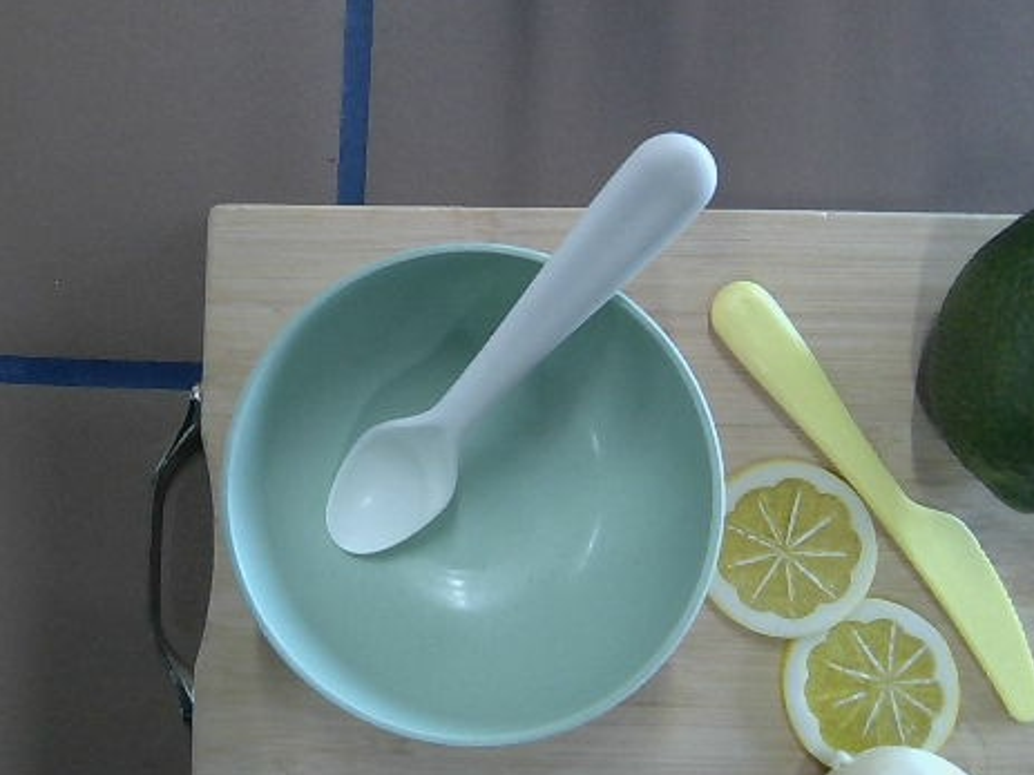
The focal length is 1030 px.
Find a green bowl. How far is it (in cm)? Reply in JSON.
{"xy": [512, 624], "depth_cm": 31.8}
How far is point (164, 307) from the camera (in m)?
0.37
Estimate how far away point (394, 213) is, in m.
0.36
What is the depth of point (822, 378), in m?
0.35
